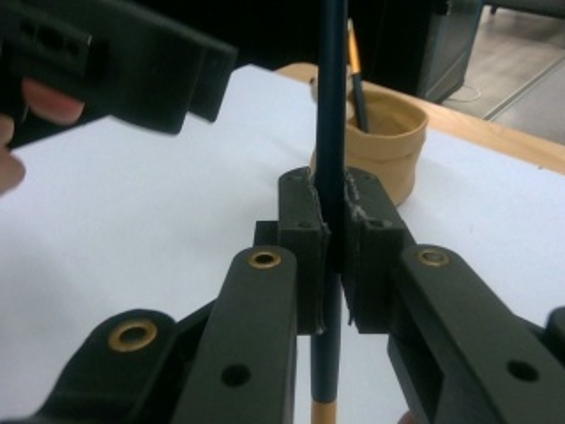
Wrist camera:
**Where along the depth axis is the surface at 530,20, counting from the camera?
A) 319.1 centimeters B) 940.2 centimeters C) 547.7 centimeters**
A)

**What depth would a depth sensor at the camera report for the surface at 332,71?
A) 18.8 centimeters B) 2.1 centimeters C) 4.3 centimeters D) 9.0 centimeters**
D)

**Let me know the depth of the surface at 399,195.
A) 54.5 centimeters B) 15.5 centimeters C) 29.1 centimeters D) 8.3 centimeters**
C)

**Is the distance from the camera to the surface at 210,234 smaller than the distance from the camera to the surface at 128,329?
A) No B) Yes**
A)

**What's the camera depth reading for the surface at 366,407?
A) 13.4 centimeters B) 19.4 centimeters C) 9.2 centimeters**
B)

